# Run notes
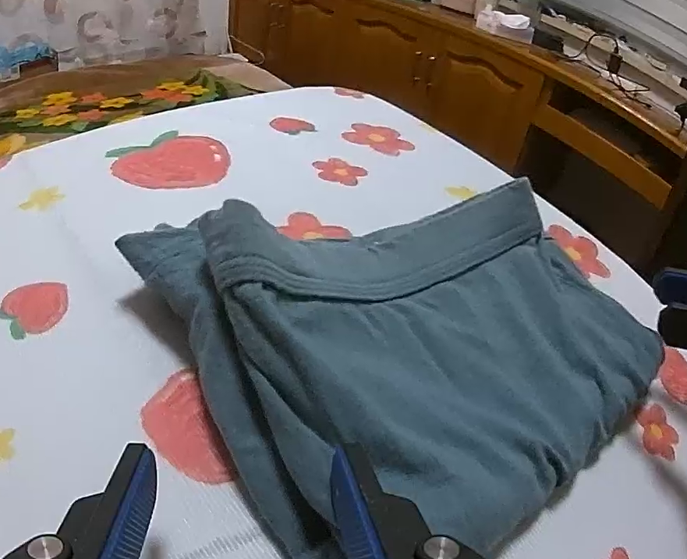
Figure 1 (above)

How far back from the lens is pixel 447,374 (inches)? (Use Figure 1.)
6.5 in
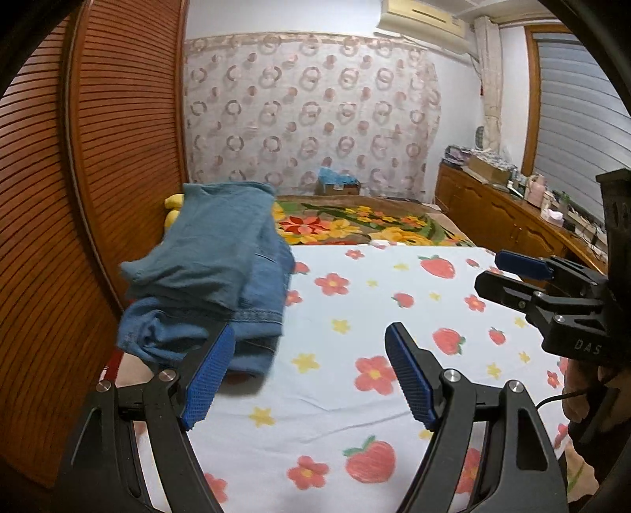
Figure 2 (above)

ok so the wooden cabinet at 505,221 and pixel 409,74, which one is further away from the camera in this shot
pixel 409,74
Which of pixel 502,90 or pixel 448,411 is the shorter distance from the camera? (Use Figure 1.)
pixel 448,411
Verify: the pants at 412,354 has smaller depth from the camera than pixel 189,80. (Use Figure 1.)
yes
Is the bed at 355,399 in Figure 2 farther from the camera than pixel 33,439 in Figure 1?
yes
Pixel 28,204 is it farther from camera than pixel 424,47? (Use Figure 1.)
no
